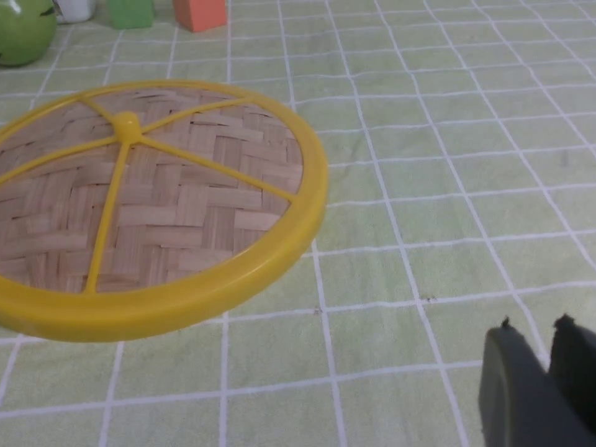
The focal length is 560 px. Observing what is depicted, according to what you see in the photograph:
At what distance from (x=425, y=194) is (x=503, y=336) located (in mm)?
242

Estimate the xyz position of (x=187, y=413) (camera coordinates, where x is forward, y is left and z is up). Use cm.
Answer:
(23.7, 4.6, -8.0)

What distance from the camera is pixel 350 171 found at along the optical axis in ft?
1.175

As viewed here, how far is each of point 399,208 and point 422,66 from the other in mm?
182

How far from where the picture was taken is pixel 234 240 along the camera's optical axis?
0.941 feet

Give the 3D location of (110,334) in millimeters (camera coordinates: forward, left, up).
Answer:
(263, 86, -51)

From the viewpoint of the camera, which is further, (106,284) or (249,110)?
(249,110)

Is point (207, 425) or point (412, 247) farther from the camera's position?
point (412, 247)

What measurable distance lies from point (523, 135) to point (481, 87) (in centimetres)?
6.7

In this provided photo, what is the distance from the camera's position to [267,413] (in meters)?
0.234

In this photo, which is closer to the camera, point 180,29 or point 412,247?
point 412,247

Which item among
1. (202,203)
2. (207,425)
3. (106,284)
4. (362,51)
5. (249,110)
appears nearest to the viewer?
(207,425)

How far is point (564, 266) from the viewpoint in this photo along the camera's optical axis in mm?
289

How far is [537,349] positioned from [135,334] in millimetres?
185

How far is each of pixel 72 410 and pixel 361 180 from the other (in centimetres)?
20.4

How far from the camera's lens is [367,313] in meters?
0.272

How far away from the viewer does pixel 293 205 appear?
308 mm

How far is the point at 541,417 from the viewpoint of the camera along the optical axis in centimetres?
8.2

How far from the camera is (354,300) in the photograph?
0.278 m

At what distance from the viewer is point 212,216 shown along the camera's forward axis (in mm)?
295

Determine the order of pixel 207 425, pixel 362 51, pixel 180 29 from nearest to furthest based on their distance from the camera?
pixel 207 425, pixel 362 51, pixel 180 29

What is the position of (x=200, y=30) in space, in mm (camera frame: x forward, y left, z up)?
(524, 89, 177)

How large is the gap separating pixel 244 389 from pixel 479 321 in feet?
0.375
